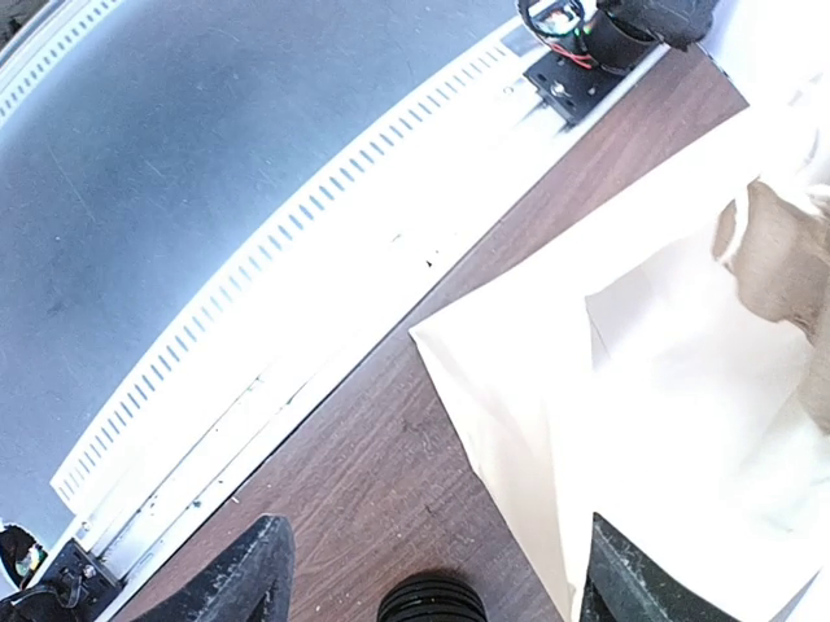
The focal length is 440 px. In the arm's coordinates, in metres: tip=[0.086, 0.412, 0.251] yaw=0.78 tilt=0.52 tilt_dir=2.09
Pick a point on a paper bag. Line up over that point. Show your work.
Paper bag: pixel (610, 381)
Spot straight below the gripper: (382, 406)
Gap right in the picture ≈ 0.170 m
Gap up in the picture ≈ 0.014 m
Picture right, in the arm's axes = (cos(yaw), sin(yaw)) = (cos(0.78), sin(0.78)) = (0.711, 0.703)
Picture up, in the arm's axes = (-sin(yaw), cos(yaw)) = (-0.703, 0.711)
Move = gap right × picture right + gap up × picture up = 0.170 × (0.711, 0.703) + 0.014 × (-0.703, 0.711) = (0.111, 0.129) m
Target = tip + move = (0.086, 0.412) + (0.111, 0.129) = (0.197, 0.541) m
Length of the move = √(0.111² + 0.129²) = 0.170 m
Already lined up (within 0.02 m)? 0.170 ≥ 0.02, so no
